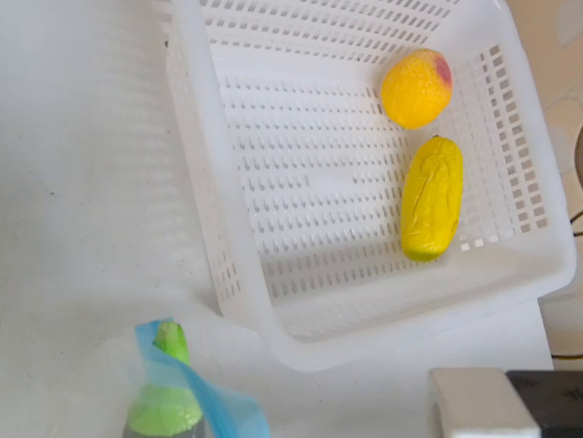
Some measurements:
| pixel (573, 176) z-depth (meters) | 0.651 |
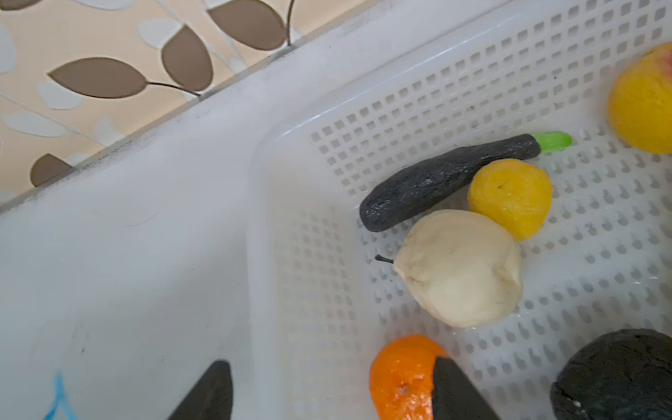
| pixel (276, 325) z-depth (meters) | 0.222 |
